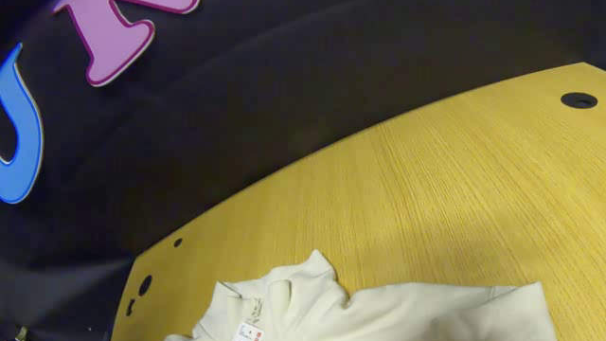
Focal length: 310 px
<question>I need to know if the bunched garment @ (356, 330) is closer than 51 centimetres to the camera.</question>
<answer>Yes</answer>
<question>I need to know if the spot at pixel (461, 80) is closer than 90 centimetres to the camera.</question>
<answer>Yes</answer>
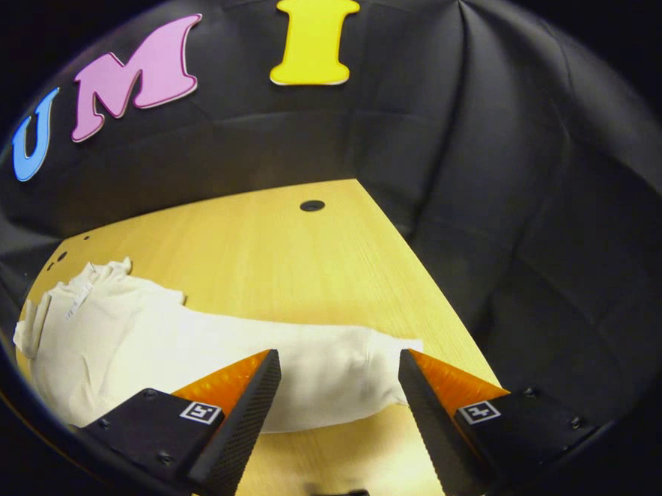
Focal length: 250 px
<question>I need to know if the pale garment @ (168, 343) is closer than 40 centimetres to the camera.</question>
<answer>Yes</answer>
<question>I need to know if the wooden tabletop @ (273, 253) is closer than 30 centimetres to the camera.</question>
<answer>No</answer>
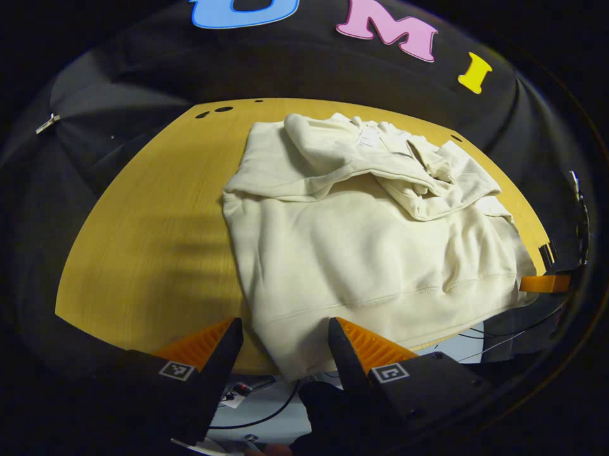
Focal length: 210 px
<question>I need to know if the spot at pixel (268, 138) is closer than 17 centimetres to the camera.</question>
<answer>No</answer>
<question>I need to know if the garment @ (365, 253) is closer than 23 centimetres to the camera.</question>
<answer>Yes</answer>
